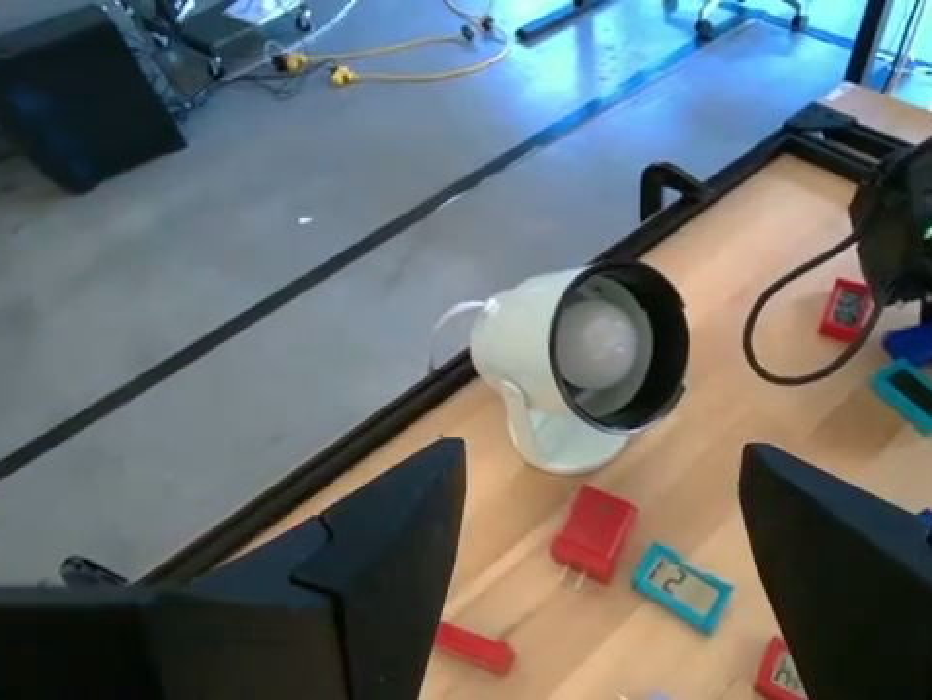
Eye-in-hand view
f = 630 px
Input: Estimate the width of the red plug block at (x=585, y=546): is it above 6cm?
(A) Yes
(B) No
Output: B
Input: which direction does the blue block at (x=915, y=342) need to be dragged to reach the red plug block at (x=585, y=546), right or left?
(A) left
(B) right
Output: A
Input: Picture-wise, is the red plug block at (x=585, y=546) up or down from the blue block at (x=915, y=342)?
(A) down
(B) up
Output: A
